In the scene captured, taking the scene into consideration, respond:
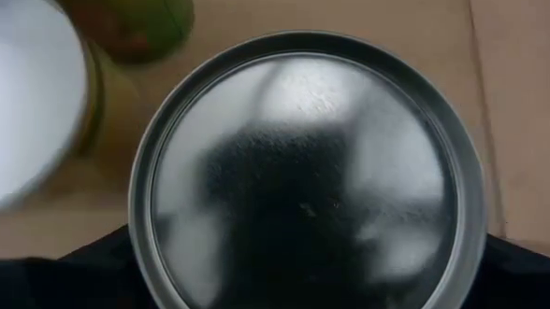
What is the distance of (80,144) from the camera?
0.083 metres

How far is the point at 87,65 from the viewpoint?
0.276 feet

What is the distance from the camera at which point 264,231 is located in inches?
2.47

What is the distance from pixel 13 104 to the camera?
0.081m

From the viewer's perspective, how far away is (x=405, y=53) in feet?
0.637

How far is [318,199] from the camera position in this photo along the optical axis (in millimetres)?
63

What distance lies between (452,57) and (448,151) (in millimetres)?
165

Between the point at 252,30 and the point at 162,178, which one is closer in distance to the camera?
the point at 162,178

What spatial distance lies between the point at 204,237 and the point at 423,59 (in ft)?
0.618

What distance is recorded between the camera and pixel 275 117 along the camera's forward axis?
0.064 metres

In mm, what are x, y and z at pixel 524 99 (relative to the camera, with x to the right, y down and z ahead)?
(197, -44, 241)

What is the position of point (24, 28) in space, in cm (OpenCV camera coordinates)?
(-7.2, -3.6, 8.5)

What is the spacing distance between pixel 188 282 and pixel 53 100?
0.063 m

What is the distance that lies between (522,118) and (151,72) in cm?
27.5

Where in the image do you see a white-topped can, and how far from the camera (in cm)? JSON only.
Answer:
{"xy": [19, 101], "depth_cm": 8.1}

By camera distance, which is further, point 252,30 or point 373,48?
point 252,30

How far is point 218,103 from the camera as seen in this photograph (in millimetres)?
64

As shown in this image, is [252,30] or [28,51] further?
[252,30]
